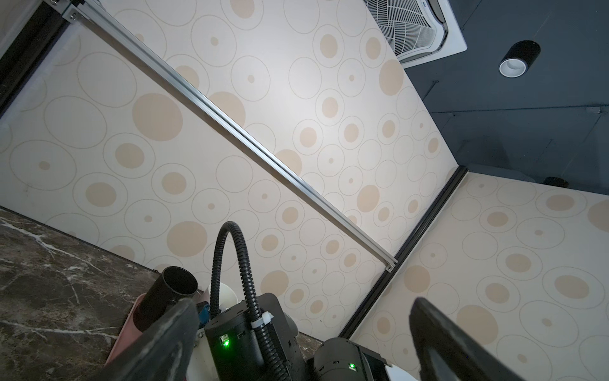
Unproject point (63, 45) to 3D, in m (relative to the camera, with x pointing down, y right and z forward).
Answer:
(-0.278, -0.491, 0.439)

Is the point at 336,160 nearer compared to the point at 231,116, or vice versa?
the point at 231,116

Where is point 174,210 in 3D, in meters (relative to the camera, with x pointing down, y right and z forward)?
(0.052, -0.354, 0.592)

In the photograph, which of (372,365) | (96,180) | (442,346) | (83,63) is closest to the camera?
(442,346)

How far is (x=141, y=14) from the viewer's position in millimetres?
471

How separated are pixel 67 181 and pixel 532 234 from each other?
130.6 cm

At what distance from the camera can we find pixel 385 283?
0.931m

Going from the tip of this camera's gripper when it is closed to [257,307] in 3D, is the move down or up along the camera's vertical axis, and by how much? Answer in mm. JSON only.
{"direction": "down", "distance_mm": 48}

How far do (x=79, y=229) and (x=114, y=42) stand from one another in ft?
1.366

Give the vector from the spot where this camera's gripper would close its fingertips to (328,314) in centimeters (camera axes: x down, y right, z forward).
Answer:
(43.8, 11.3, 80.4)

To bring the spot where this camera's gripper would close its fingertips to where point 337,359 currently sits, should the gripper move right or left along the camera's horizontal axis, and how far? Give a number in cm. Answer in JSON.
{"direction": "right", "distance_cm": 3.5}

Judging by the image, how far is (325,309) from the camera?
0.886 metres

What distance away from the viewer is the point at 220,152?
598 millimetres

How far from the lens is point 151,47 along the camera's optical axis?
48.9 centimetres

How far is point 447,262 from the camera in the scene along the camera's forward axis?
0.818 metres

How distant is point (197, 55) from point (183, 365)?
617 millimetres

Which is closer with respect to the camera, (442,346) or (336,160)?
(442,346)

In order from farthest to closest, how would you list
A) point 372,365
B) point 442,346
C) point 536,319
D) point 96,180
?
point 536,319, point 96,180, point 372,365, point 442,346

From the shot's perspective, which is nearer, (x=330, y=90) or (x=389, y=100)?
(x=330, y=90)

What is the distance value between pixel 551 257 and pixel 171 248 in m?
1.112

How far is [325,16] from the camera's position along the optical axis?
23.63 inches

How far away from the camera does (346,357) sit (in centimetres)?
20.1

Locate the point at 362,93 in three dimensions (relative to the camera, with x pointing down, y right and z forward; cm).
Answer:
(-29.6, 19.7, 69.6)

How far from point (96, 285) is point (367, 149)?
2.625 ft

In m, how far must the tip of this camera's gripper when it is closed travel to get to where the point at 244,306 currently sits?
0.144

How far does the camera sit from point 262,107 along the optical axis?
23.75 inches

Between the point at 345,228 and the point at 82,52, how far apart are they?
841mm
